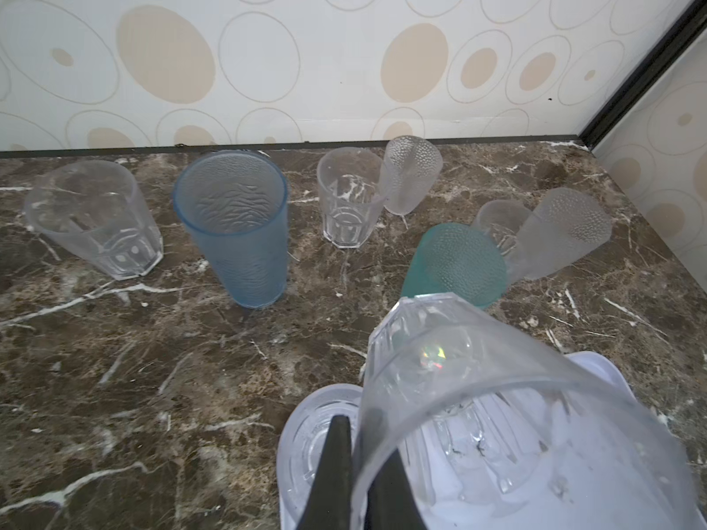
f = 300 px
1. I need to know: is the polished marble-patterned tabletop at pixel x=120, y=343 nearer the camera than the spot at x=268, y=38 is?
Yes
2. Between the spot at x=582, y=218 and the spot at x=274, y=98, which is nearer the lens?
The spot at x=582, y=218
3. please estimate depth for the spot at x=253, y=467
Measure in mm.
262 mm
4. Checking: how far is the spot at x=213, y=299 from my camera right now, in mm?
332 mm
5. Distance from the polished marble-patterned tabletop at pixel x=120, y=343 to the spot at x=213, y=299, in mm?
91 mm
